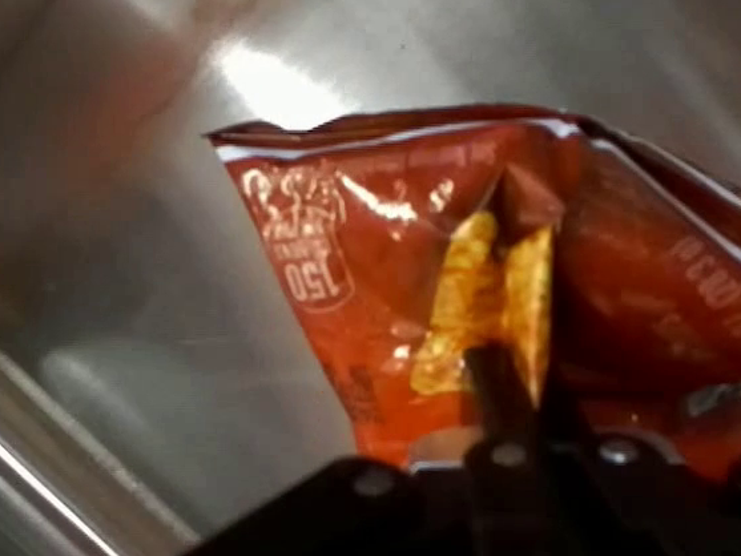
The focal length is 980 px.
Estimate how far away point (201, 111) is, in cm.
25.9
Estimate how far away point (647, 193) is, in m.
0.142
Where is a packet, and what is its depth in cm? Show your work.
Location: (474, 225)
Edges: (551, 110), (602, 416)
Size in pixels = sqrt((602 - 551)^2 + (416 - 110)^2) = 310 px
Actual size ≈ 4.8 cm
Distance = focal length * actual size / size in pixels = 980 * 4.8 / 310 = 15.2 cm
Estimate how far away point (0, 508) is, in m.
0.302
